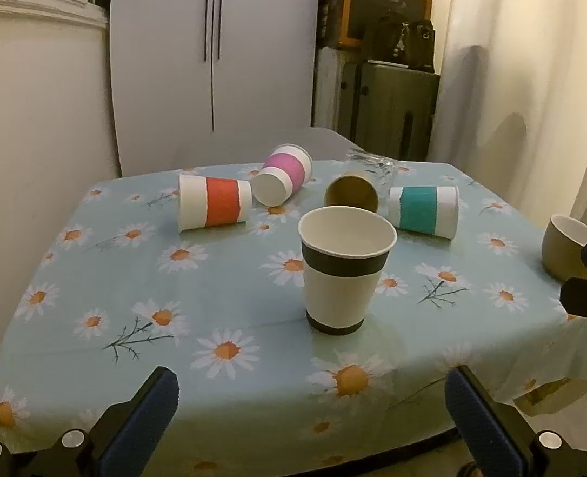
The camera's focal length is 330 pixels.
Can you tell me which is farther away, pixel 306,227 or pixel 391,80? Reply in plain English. pixel 391,80
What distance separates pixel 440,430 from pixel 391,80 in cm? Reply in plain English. Looks like 119 centimetres.
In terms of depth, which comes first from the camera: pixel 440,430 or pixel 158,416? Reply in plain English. Looks like pixel 158,416.
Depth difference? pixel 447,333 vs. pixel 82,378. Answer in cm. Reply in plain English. Pixel 447,333 is farther by 5 centimetres.
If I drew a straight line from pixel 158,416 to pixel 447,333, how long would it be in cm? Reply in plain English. Best guess: 26 centimetres.
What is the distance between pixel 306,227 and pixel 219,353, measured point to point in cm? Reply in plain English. Roughly 12 centimetres.
